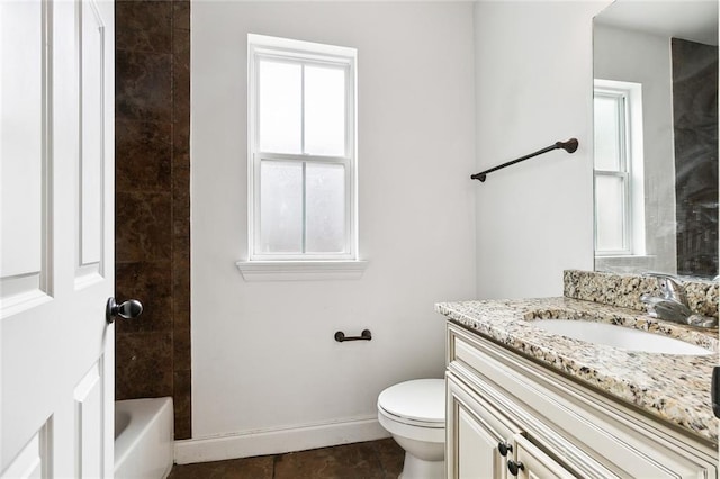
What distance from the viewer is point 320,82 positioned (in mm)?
2008

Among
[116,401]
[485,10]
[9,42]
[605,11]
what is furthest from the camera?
[485,10]

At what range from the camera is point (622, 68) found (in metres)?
1.23

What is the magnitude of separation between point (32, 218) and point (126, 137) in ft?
4.70

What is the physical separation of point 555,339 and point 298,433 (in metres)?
1.52

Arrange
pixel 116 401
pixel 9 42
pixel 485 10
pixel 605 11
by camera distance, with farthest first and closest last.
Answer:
pixel 485 10 → pixel 116 401 → pixel 605 11 → pixel 9 42

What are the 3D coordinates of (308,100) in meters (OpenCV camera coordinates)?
(-0.29, -0.79, 1.99)

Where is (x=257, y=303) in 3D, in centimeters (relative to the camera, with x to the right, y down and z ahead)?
(-53, 33, 181)

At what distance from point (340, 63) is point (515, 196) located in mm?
1223

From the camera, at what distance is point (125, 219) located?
1679 mm

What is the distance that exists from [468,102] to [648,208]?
4.07ft

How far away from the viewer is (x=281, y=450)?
1.81m

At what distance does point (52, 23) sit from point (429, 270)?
1.81 metres

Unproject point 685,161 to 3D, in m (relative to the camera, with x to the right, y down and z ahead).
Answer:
(0.96, -0.23, 1.04)

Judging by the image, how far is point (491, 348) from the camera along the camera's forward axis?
0.93 m

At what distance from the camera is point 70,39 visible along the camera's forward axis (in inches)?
24.5

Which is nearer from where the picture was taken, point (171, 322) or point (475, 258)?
point (171, 322)

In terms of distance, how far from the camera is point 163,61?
1714mm

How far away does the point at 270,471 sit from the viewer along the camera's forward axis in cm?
166

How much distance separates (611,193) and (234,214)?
1629mm

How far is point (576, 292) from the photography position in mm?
1353

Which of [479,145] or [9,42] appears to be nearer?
[9,42]

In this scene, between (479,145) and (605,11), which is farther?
(479,145)
